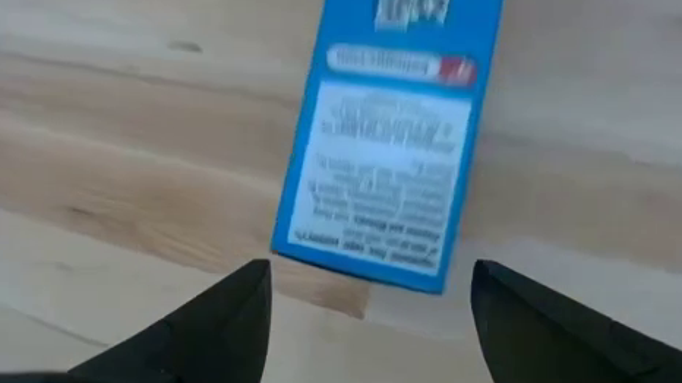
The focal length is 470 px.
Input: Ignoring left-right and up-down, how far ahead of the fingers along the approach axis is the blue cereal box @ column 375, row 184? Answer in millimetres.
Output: 9 mm.
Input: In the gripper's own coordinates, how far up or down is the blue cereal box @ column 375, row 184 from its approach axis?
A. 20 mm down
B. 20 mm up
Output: B
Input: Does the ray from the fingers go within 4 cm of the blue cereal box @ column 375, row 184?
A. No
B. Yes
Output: B
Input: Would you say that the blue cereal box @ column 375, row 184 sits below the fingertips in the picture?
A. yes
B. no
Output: B
